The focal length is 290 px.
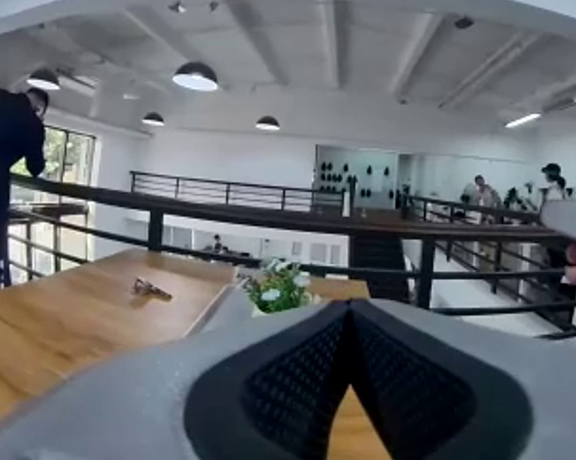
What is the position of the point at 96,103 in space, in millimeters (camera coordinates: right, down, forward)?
(-3736, -2136, 4760)

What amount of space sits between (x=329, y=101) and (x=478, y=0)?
17.881 feet

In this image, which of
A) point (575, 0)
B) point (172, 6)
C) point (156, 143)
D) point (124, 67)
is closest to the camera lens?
point (575, 0)

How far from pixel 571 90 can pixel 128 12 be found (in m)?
7.660

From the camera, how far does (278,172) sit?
668.0 centimetres

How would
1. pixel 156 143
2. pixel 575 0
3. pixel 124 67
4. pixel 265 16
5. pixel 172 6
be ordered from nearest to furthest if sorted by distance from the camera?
pixel 575 0, pixel 172 6, pixel 265 16, pixel 124 67, pixel 156 143

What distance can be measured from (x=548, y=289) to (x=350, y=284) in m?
2.341

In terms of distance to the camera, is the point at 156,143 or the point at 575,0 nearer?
the point at 575,0

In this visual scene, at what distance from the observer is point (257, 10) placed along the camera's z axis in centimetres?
353.6

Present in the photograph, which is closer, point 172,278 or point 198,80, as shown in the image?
point 172,278

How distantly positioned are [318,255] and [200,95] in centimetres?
490.0

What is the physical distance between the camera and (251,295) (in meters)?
0.675

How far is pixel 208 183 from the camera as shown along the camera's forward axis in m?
7.093

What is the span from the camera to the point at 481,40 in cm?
308.1

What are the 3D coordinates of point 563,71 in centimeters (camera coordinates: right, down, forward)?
(481.2, -258.5, 302.0)

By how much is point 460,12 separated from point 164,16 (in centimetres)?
451.1

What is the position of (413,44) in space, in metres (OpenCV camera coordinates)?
(2.025, -3.067, 3.773)

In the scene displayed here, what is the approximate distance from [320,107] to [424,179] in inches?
120.16

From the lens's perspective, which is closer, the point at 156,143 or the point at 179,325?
the point at 179,325

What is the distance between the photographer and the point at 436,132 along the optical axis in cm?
570.4

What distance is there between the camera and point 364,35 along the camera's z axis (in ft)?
12.703

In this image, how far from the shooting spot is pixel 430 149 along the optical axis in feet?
18.920

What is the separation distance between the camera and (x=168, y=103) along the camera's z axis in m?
6.797
